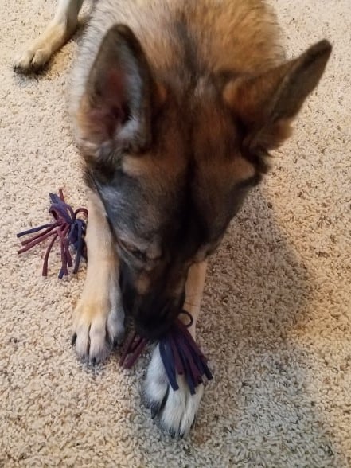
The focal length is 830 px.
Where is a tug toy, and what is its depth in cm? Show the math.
Position in the image: (169, 343)
Edge pixels: (48, 209), (201, 383)
Span in pixels = √((201 − 48)² + (383 − 209)²) = 232 px
True span ≈ 26.0 cm
Depth = focal length × true span ÷ span in pixels = 830 × 26.0 ÷ 232 = 93.0 cm
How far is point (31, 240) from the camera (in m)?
1.020
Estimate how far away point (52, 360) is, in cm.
93.4
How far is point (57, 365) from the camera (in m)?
0.931
